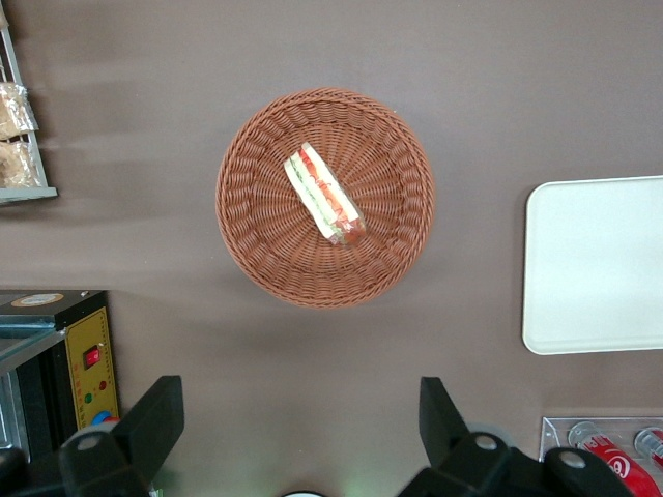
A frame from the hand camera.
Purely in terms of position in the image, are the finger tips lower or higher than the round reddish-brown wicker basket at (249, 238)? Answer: lower
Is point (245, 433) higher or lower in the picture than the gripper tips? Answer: lower
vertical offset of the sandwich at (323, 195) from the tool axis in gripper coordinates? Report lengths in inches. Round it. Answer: 3 inches up
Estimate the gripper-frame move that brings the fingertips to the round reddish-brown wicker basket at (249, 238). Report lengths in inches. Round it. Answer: 4 inches left; 0 inches up; 17 inches forward
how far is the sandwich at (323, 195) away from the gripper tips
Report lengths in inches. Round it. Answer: 14 inches
